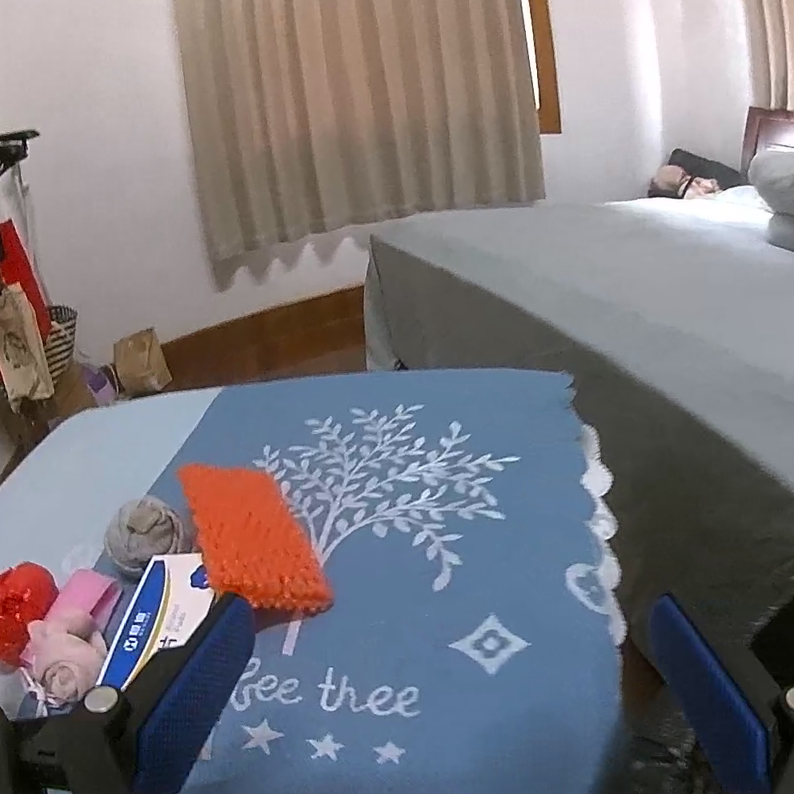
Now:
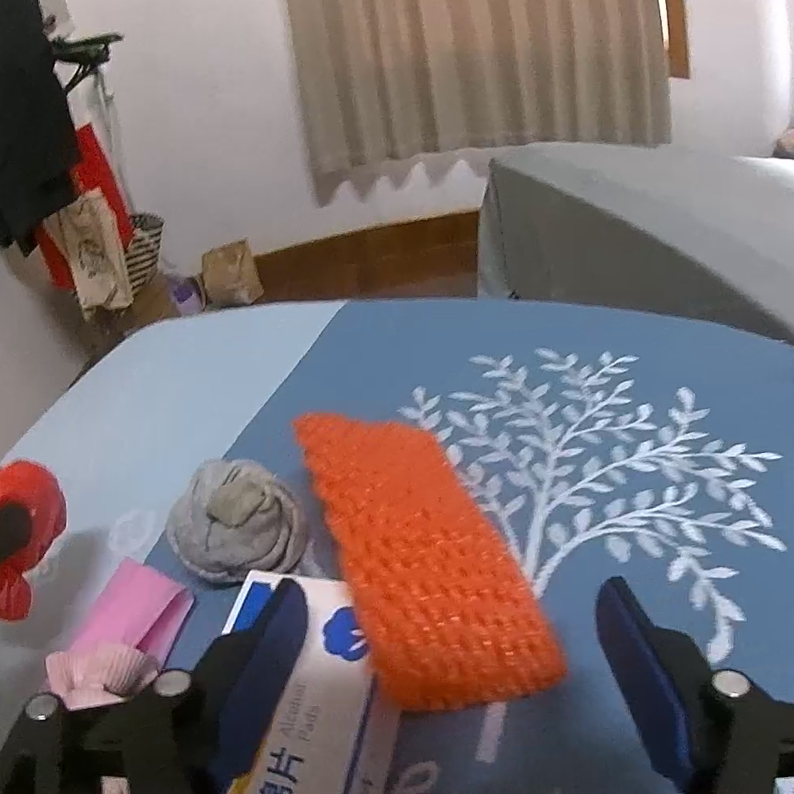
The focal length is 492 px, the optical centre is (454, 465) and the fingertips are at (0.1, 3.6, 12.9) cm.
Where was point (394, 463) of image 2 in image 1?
[240, 492]
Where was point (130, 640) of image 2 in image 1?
[85, 608]
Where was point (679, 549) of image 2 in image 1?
[423, 526]
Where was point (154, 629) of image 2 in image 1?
[99, 604]
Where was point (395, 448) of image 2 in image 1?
[242, 484]
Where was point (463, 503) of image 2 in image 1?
[282, 513]
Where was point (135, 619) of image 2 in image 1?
[86, 598]
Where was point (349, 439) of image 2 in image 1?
[212, 479]
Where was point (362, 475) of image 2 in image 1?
[219, 501]
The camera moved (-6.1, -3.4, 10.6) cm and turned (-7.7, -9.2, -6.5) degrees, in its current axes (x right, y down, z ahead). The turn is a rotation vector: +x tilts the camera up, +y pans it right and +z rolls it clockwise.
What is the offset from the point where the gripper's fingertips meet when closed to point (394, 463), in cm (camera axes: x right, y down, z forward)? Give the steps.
Same point in image 1: (240, 492)
Lens distortion: too large to triangulate
Depth ~ 17.9 cm
Right of the camera = (x - centre x) * depth / focal length = (394 - 454) * 17.9 / 492 = -2.2 cm
Down from the camera = (y - centre y) * depth / focal length = (463 - 465) * 17.9 / 492 = -0.1 cm
Offset = (right, down, depth) - fingertips = (-2.2, -0.1, 17.9) - (0.1, 3.6, 12.9) = (-2.3, -3.7, 5.0) cm
Would the fingertips close on that exact spot? no
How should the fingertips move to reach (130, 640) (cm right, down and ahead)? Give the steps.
Same point in image 1: (85, 608)
Lens distortion: large, but it mostly cancels out here
Corrected for the turn = (85, 608) rotated by (7.7, 9.2, 6.5) degrees = (194, 495)
Parallax in y = 495 - 640 = -145 px
Pixels from centre = 495 - 465 = 30 px
Depth = (focal length * move down - pixels from centre * move ahead) / parallax = (492 * (-3.4) - 30 * 10.6) / (-145) = (-1672.8 - 318) / (-145) = -1990.8 / (-145) = 13.7 cm
Right of the camera ~ -11.4 cm
Down from the camera ~ 6.2 cm
Offset = (right, down, depth) - fingertips = (-11.4, 6.2, 13.7) - (0.1, 3.6, 12.9) = (-11.5, 2.6, 0.8) cm
Would the fingertips close on that exact spot? no
